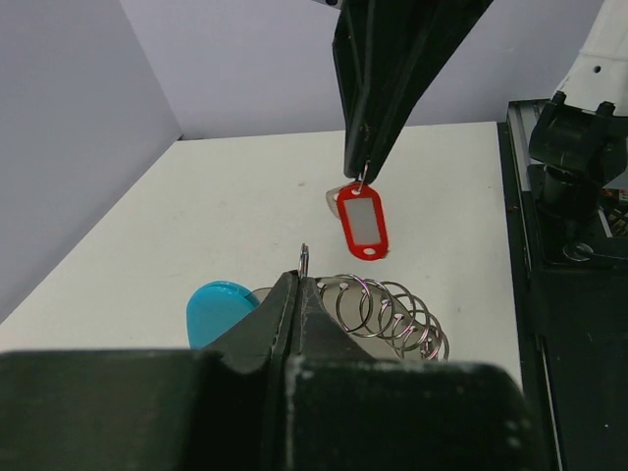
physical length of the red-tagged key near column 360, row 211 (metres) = 0.038
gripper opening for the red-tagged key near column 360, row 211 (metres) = 0.020
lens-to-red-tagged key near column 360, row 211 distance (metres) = 0.184
